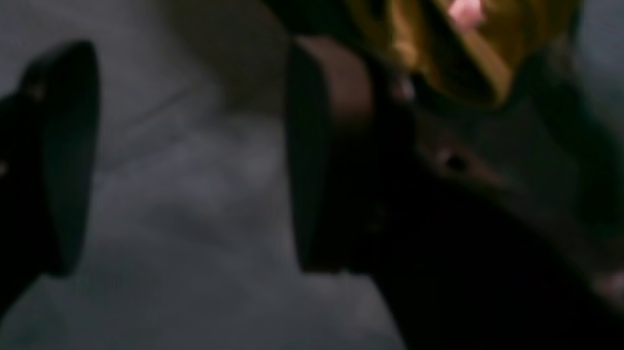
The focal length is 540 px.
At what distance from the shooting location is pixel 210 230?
8.36 inches

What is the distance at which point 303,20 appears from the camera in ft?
0.791

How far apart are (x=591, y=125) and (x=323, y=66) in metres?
0.263

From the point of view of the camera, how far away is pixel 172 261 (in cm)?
20.4

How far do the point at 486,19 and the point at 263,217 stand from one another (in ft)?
0.385

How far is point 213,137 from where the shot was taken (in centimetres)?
21.7

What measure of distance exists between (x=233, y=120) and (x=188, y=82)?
0.024 metres

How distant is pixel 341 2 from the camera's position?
251 millimetres

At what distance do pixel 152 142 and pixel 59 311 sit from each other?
70 millimetres

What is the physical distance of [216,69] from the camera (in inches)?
8.66

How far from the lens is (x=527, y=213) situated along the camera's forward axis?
0.071 metres

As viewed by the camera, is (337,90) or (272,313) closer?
(337,90)

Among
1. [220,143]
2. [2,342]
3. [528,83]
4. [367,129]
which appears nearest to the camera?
[367,129]

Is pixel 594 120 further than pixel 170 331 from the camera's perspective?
Yes

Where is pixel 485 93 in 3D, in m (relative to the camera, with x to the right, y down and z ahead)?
(0.066, -0.033, 0.226)

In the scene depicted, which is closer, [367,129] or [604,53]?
[367,129]

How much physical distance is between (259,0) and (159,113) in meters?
0.069

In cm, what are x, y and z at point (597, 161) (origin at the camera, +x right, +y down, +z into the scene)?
(14.4, -0.9, 31.1)

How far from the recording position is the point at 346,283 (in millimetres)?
237

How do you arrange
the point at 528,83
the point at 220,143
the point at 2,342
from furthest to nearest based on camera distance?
the point at 528,83, the point at 220,143, the point at 2,342

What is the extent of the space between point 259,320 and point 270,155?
0.217 feet

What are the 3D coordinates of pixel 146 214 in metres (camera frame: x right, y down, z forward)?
(-0.063, 0.015, 0.201)

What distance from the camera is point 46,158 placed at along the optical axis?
0.080 m
